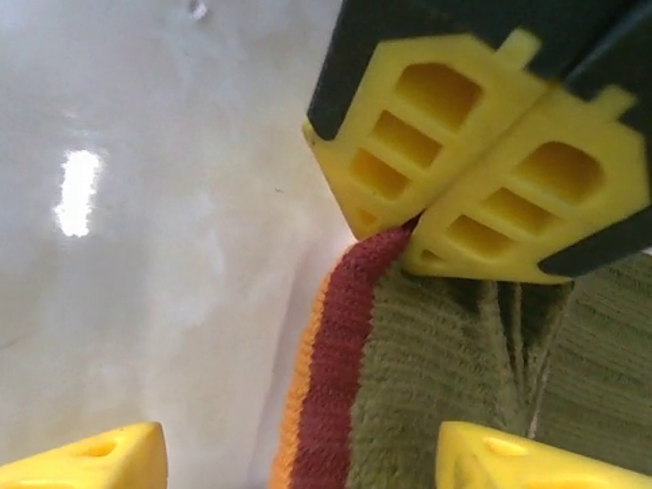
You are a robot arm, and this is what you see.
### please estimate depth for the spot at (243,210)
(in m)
I'd estimate 0.110 m.

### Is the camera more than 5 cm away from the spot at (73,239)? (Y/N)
Y.

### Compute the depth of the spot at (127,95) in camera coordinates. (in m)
Maybe 0.099 m.

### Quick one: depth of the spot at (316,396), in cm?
It's about 9.9 cm away.

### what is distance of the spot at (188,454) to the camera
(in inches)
3.9 in, roughly.

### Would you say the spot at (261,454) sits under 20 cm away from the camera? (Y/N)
Y.

